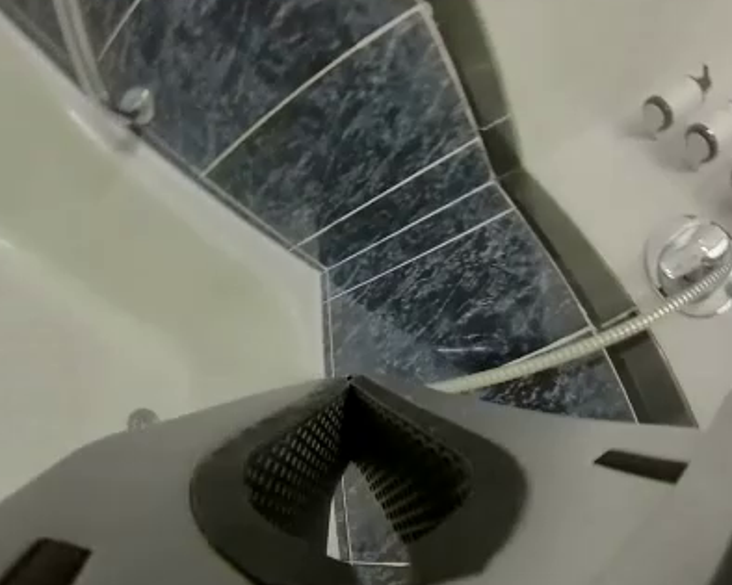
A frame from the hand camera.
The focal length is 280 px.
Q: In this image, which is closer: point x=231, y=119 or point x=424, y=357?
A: point x=231, y=119
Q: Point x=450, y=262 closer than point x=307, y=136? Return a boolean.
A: false
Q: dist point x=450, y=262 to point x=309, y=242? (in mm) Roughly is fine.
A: 275 mm
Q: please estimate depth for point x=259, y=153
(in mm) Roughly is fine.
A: 366 mm
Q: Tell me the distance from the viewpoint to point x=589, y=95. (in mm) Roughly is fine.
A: 333 mm
